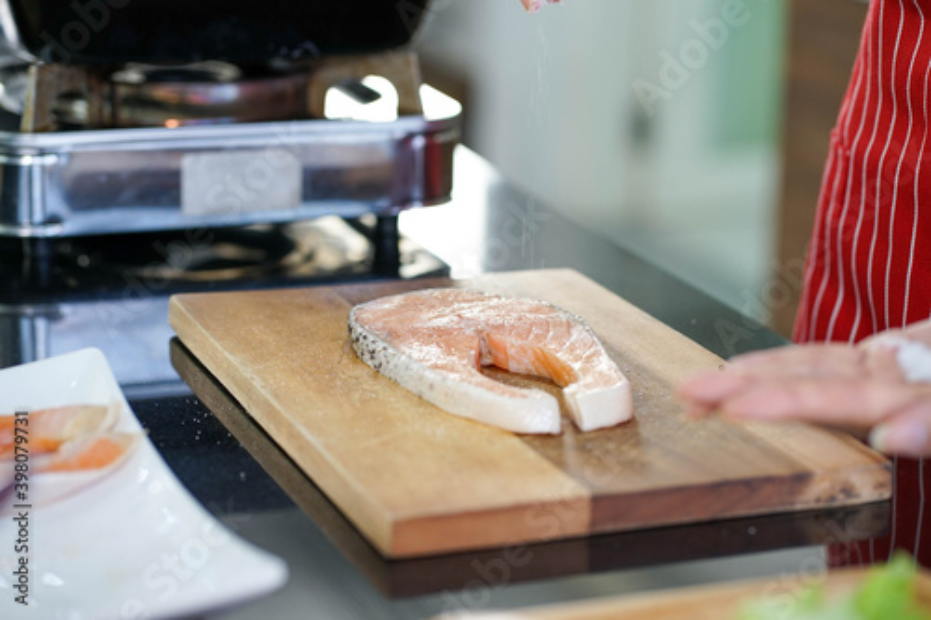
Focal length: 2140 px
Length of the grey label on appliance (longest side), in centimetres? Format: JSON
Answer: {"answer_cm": 7.7}
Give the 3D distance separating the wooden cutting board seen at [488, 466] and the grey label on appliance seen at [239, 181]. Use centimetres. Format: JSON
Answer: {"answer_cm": 43.7}
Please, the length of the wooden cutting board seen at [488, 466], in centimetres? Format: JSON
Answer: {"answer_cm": 34.4}
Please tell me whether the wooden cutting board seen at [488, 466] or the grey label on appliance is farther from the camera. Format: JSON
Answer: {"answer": "grey label on appliance"}
